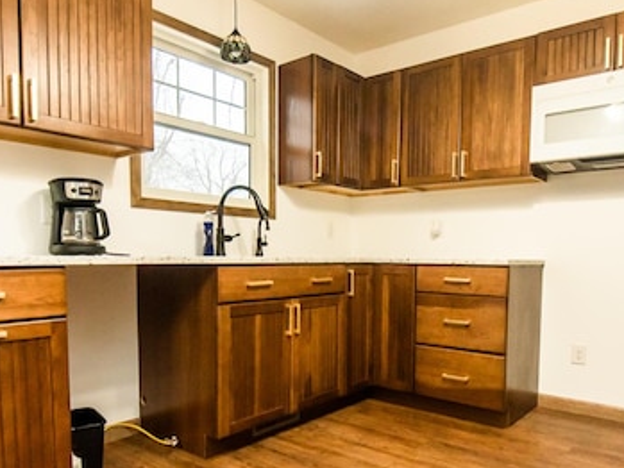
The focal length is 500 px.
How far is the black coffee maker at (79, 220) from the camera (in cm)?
199.5
